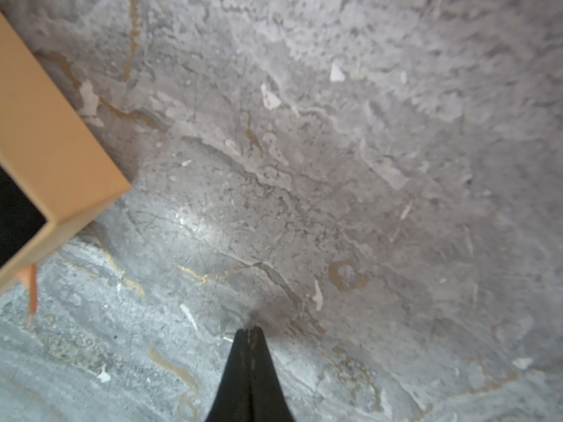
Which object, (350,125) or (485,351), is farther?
(485,351)

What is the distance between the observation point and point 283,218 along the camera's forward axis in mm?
84

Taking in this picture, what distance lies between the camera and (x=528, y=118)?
0.07 meters

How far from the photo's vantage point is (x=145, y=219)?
0.275ft

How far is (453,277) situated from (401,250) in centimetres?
2.1

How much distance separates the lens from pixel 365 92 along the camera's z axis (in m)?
0.07

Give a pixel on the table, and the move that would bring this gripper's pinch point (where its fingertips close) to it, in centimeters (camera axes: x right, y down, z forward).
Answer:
(402, 183), offset (5.0, -5.8, -1.4)

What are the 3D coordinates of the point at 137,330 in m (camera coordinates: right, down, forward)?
(-0.067, 0.051, 0.102)

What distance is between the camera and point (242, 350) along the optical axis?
0.08m

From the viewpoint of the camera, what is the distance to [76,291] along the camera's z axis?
95mm

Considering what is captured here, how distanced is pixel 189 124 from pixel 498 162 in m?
0.10

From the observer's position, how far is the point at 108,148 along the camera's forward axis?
0.246ft

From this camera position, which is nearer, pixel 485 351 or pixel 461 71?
pixel 461 71

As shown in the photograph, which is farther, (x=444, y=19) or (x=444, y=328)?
(x=444, y=328)

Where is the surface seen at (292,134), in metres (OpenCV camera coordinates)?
(0.003, -0.023, 0.075)

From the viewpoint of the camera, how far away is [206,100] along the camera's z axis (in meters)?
0.07
